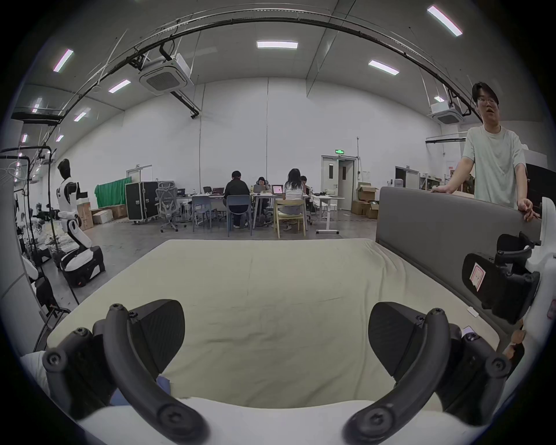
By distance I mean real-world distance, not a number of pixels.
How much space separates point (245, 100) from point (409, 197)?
655.6 centimetres

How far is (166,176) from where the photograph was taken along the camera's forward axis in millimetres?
5535

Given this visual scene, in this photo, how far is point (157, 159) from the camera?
5.32 metres

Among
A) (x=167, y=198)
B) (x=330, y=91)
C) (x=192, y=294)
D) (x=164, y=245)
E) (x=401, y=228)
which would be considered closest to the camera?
(x=192, y=294)

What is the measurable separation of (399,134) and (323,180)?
4.84 m

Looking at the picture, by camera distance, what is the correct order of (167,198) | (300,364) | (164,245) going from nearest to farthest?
(300,364), (164,245), (167,198)

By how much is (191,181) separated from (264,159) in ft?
9.73

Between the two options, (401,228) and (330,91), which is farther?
(330,91)

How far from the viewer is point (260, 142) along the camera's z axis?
5553mm

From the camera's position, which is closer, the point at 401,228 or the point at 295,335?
the point at 295,335

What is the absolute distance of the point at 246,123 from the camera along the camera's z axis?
5.35m

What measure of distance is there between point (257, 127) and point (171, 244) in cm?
556.8

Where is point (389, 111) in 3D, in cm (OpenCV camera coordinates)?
(523.2, -525.9, 542.3)

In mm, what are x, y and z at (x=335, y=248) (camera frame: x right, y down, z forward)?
(456, 198, 1258)

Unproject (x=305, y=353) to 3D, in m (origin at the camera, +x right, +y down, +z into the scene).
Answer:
(0.083, 0.404, 0.404)

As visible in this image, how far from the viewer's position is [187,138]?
5276mm

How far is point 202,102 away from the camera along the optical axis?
4.97 m

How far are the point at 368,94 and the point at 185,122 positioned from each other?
7.99 m

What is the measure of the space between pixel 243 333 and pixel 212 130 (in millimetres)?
6645

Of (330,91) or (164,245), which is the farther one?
(330,91)

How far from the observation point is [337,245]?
131.6 cm

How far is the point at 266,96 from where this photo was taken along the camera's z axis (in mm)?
5135

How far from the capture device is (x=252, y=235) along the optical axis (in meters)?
3.20
